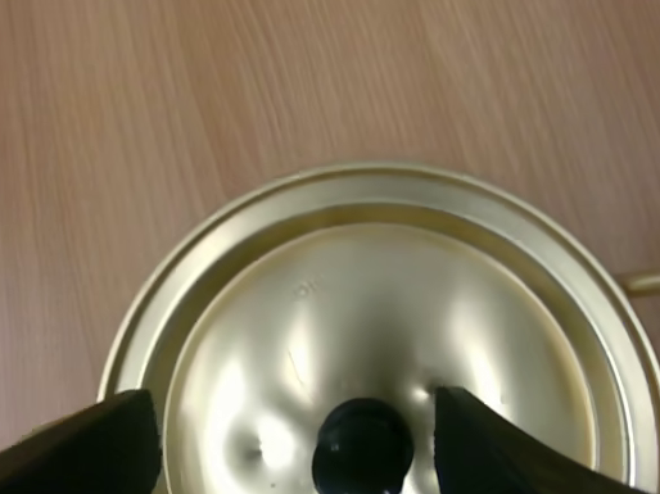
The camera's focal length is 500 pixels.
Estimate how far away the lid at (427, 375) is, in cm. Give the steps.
True span ≈ 16.8 cm
Endpoints: (104, 383), (656, 370)
Span in the image = √((656 - 104)² + (383 - 370)²) = 552 px
Depth = focal length · true span / span in the image = 500 · 16.8 / 552 = 15.2 cm
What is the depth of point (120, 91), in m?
0.249
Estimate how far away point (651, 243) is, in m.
0.215
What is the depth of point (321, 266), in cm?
16.6
